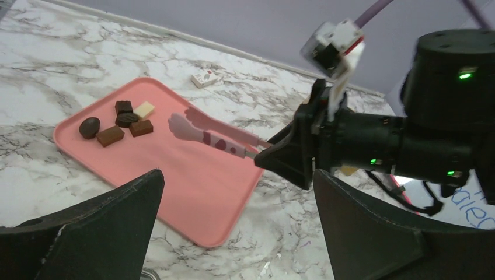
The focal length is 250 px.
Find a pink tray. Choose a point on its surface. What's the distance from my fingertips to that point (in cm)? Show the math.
Where the fingertips would meet: at (237, 175), depth: about 14.9 cm
Pink tray: at (212, 178), depth: about 44.5 cm
Ahead = object depth - fingertip depth = 44.5 - 14.9 = 29.6 cm
Right of the fingertips: about -5.9 cm
Down from the fingertips: about 4.3 cm
Total distance = sqrt(ahead^2 + right^2 + down^2) = sqrt(29.6^2 + (-5.9)^2 + 4.3^2) = 30.5 cm
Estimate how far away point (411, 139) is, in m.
0.214
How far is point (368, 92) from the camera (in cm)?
95.2
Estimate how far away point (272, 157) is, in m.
0.300
